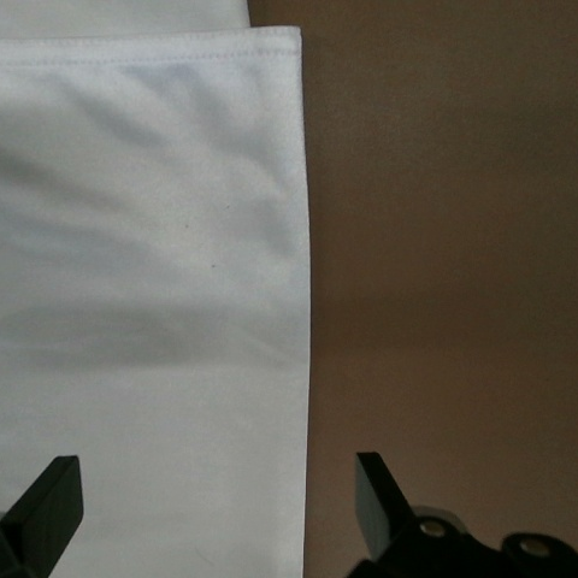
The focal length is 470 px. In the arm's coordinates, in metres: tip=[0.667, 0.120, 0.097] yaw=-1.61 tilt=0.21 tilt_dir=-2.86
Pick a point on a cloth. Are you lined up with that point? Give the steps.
Cloth: pixel (86, 243)
Where the gripper would land: (216, 345)
Gap right in the picture ≈ -0.062 m
Gap up in the picture ≈ 0.059 m
Picture right, in the arm's axes = (cos(yaw), sin(yaw)) = (cos(-1.61), sin(-1.61)) = (-0.039, -0.999)
Picture up, in the arm's axes = (-sin(yaw), cos(yaw)) = (0.999, -0.039)
Move = gap right × picture right + gap up × picture up = -0.062 × (-0.039, -0.999) + 0.059 × (0.999, -0.039) = (0.061, 0.060) m
New position = tip + move = (0.667, 0.120) + (0.061, 0.060) = (0.728, 0.180) m
Distance to move = √(0.061² + 0.060²) = 0.086 m
Lined up (within 0.02 m)? 0.086 ≥ 0.02, so no
